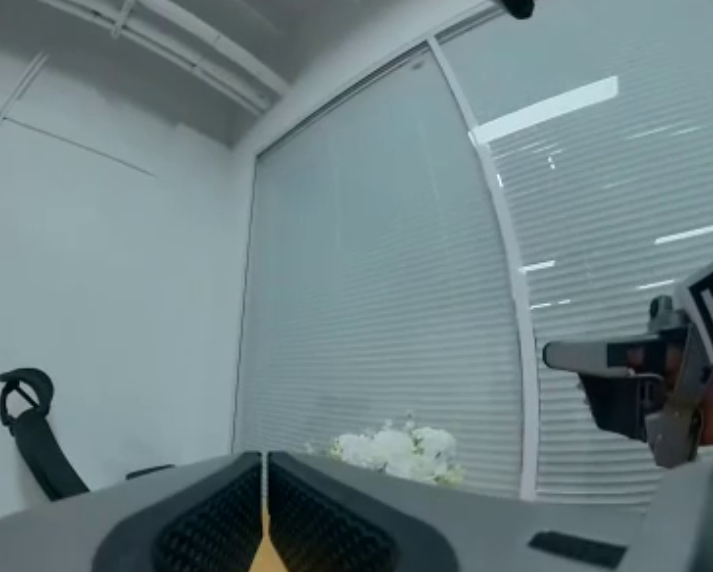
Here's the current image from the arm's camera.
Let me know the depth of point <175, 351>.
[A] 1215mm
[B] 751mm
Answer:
A
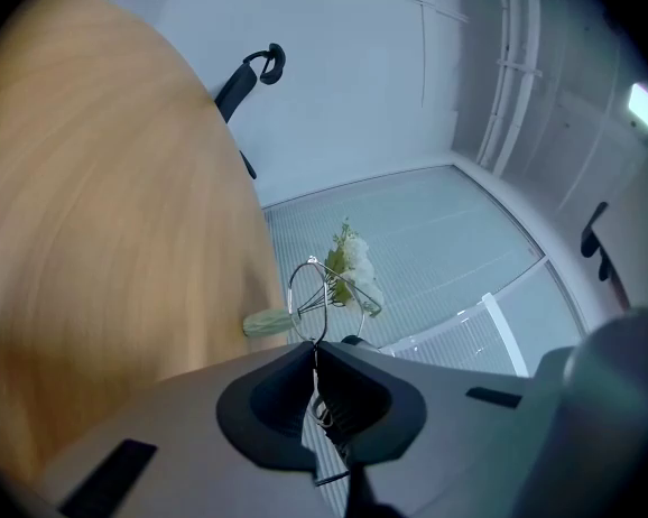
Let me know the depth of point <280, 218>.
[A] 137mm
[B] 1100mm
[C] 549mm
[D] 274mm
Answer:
B
